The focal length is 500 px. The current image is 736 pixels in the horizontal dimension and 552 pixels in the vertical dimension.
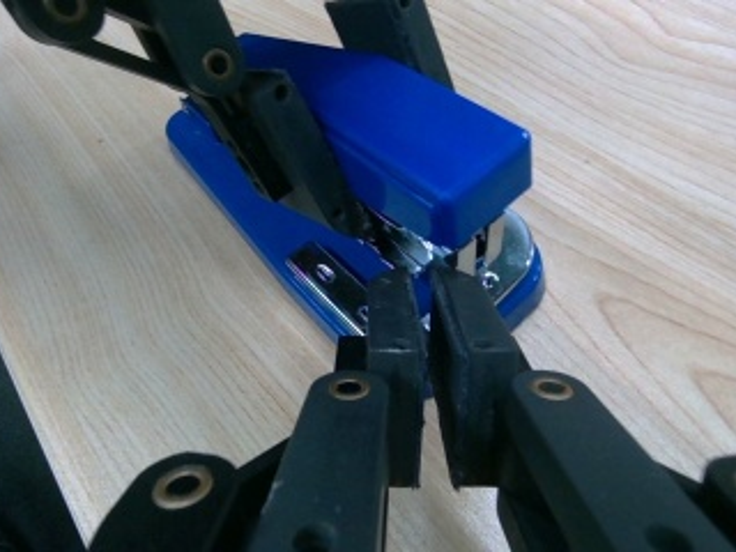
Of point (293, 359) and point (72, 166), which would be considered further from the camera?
point (72, 166)

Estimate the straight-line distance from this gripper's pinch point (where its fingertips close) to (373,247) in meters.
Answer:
0.018

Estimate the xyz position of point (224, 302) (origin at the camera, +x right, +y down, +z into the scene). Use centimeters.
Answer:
(-4.2, 0.8, 14.6)

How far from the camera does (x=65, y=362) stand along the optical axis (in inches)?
5.55

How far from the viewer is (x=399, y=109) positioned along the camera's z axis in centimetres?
9.6

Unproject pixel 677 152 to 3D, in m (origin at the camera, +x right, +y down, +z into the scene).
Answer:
(0.099, -0.040, 0.157)

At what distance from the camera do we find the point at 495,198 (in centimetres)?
8.8

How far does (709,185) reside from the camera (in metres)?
0.149

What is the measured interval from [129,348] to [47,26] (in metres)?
0.091

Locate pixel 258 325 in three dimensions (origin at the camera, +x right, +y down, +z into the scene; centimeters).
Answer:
(-3.0, 1.4, 14.0)

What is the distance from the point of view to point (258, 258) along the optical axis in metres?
0.153

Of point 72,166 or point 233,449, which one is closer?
point 233,449

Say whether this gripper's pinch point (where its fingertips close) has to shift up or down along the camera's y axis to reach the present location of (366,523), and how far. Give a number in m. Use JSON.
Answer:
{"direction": "down", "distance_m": 0.017}

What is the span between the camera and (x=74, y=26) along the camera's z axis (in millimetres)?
75

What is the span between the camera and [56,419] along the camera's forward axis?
0.132 meters

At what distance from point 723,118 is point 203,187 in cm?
17.5

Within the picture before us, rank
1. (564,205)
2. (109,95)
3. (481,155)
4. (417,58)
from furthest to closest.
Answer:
(109,95) > (564,205) > (417,58) > (481,155)

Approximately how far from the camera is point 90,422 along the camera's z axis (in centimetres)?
13.0

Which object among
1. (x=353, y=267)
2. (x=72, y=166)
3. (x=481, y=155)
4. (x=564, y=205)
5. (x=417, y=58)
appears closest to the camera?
(x=481, y=155)

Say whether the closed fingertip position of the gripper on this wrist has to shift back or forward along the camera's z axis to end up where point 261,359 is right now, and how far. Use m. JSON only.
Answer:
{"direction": "forward", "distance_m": 0.022}

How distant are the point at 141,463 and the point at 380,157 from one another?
0.094 metres

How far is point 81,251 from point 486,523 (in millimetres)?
144

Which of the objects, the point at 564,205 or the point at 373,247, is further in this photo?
the point at 564,205

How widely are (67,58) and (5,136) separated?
0.051 meters

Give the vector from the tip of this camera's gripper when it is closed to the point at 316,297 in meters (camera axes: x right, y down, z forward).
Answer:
(-0.024, -0.001, 0.017)

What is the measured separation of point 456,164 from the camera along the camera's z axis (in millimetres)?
85

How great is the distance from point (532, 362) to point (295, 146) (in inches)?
3.07
